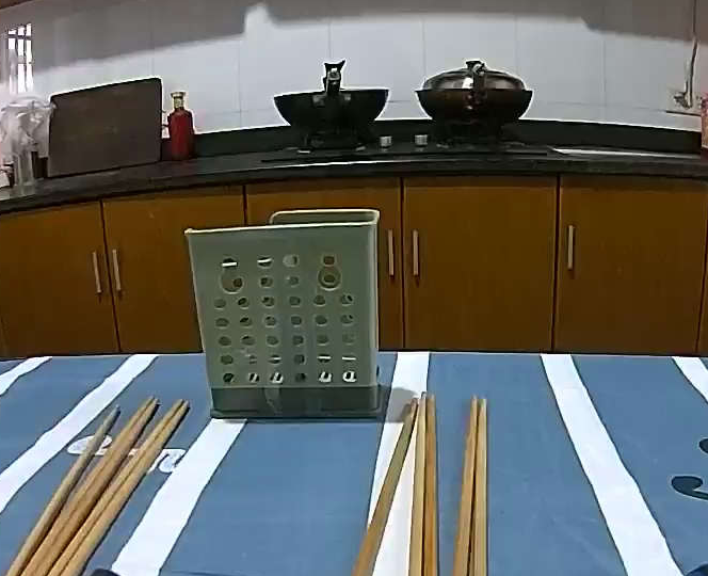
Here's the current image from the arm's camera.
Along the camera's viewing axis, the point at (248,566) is 30.6 cm out.
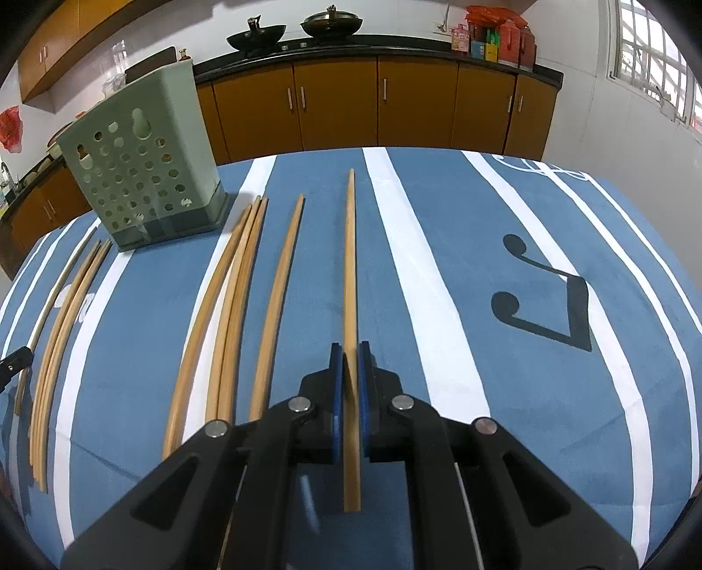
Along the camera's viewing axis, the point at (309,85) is 96.6 cm out.
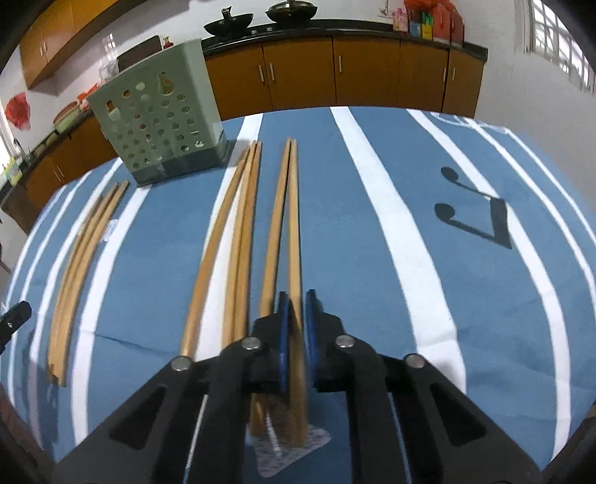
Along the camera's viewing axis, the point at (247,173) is 20.8 cm out.
